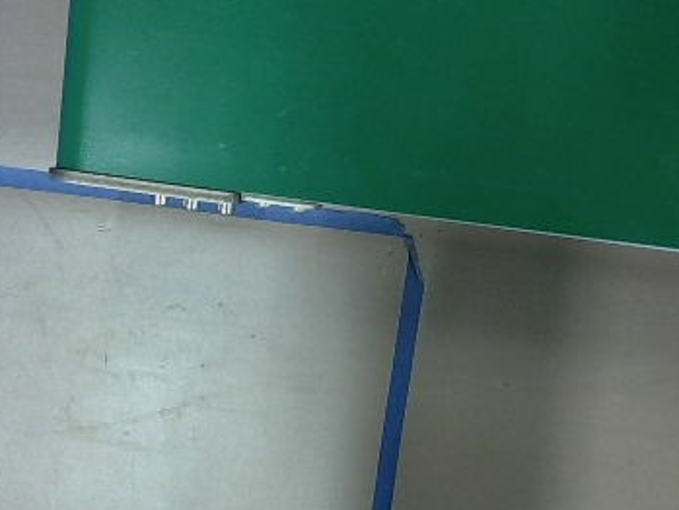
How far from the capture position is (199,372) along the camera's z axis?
461mm

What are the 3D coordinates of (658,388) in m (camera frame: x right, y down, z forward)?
(0.165, 0.069, 0.460)

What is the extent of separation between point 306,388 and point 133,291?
101mm

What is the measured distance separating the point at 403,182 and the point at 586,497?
207 millimetres

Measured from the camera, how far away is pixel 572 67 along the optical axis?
37.7 cm

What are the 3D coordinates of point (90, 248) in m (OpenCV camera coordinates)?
(-0.125, -0.003, 0.454)

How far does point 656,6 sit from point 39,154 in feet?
0.962

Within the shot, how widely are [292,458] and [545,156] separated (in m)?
0.203

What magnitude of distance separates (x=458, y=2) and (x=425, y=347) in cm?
17.3

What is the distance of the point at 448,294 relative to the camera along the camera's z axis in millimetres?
455

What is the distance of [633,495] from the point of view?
0.466 m

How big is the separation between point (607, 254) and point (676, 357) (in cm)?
6.5

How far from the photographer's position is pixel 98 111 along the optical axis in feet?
1.236

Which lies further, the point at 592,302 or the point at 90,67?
the point at 592,302

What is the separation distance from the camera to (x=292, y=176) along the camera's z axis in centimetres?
37.9

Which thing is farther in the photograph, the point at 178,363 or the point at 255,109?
the point at 178,363

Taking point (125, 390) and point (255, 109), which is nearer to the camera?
point (255, 109)

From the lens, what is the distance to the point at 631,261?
0.453 metres

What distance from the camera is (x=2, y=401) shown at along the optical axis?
18.24 inches

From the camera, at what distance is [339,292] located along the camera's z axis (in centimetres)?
45.6

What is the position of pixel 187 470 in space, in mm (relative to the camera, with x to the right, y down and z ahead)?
(-79, 112, 466)
